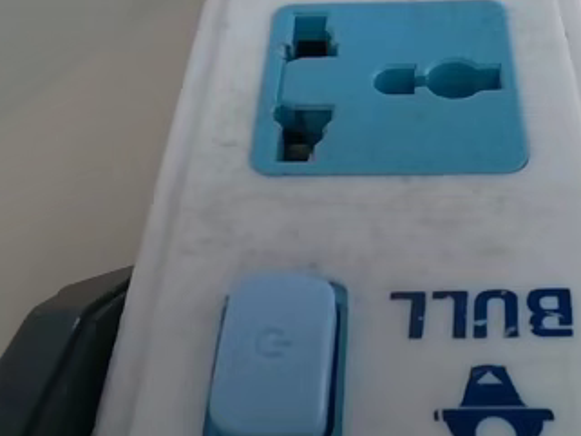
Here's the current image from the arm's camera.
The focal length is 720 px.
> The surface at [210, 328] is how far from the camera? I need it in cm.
Maybe 6.8 centimeters.
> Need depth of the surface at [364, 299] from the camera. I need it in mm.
Its depth is about 68 millimeters.
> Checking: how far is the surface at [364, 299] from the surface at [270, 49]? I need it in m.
Estimated: 0.039 meters.
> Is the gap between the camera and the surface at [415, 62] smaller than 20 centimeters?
yes
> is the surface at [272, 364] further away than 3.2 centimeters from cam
yes
